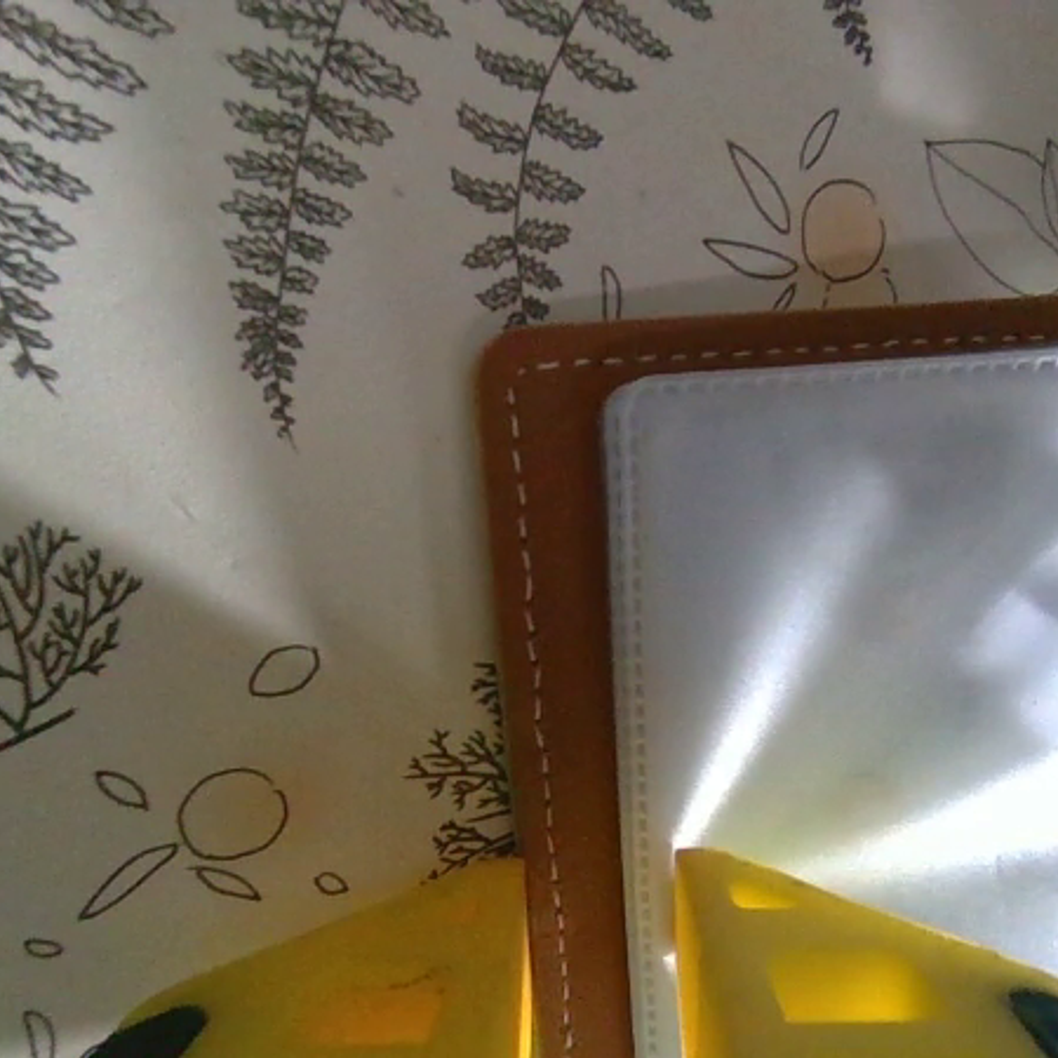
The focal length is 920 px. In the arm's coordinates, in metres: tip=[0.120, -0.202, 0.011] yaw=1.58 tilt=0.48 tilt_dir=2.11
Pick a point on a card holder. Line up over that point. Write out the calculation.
Card holder: at (548, 377)
Where the gripper would land: (604, 900)
Offset right in the picture ≈ -0.005 m
Offset up in the picture ≈ 0.053 m
Picture right, in the arm's axes = (cos(yaw), sin(yaw)) = (cos(1.58), sin(1.58)) = (-0.009, 1.000)
Picture up, in the arm's axes = (-sin(yaw), cos(yaw)) = (-1.000, -0.009)
Move = offset right · picture right + offset up · picture up = -0.005 · (-0.009, 1.000) + 0.053 · (-1.000, -0.009) = (-0.053, -0.005) m
Goal = tip + move = (0.120, -0.202) + (-0.053, -0.005) = (0.067, -0.207) m
Distance to move = √((-0.053)² + (-0.005)²) = 0.053 m
Lined up already (within 0.02 m)? 0.053 ≥ 0.02, so no
